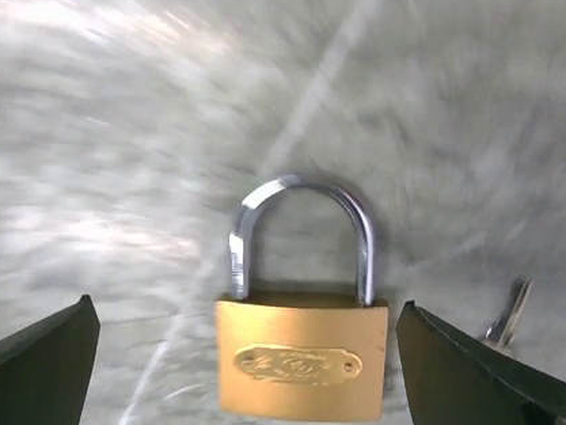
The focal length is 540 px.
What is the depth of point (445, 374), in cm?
11.0
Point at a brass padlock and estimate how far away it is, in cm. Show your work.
Location: (300, 355)
Edges: (298, 420), (307, 181)
Size in the image = √((307 − 298)² + (420 − 181)²) = 239 px
True size ≈ 9.5 cm
Depth = focal length × true size / size in the image = 540 × 9.5 / 239 = 21.5 cm
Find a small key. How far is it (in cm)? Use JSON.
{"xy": [500, 334], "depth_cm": 21.4}
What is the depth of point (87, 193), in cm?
21.5
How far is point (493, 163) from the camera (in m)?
0.20
